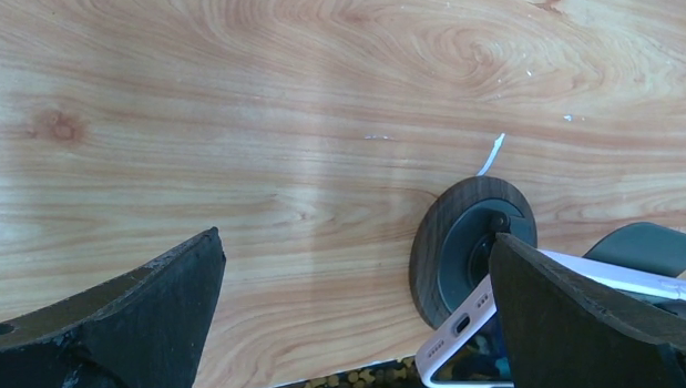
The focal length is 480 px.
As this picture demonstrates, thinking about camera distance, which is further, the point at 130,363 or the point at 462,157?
the point at 462,157

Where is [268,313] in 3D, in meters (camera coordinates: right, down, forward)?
(-0.033, 0.053, 0.217)

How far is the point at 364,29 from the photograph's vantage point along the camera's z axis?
0.219 metres

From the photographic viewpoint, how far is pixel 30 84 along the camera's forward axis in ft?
0.531

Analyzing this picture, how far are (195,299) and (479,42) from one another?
0.662 ft

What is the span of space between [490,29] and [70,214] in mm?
218

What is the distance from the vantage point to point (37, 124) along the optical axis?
0.165 metres

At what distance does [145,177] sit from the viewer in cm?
18.4

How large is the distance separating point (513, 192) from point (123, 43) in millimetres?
210

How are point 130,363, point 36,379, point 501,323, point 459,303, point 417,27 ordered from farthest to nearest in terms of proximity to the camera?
point 459,303, point 417,27, point 501,323, point 130,363, point 36,379

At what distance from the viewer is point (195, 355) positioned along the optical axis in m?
0.127

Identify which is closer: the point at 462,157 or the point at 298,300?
the point at 298,300

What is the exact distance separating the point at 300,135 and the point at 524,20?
15.3cm

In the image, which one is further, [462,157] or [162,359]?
[462,157]

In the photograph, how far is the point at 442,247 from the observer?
247mm

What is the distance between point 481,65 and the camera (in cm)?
25.6

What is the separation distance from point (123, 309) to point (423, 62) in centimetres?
19.1

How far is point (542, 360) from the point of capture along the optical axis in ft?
0.355

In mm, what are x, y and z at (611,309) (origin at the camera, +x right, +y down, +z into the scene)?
(50, 22, 87)

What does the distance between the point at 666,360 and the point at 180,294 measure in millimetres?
97

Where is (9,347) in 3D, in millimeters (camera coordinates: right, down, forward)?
(-44, 20, 64)

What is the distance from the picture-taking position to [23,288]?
170mm

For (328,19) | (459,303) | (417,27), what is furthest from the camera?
(459,303)
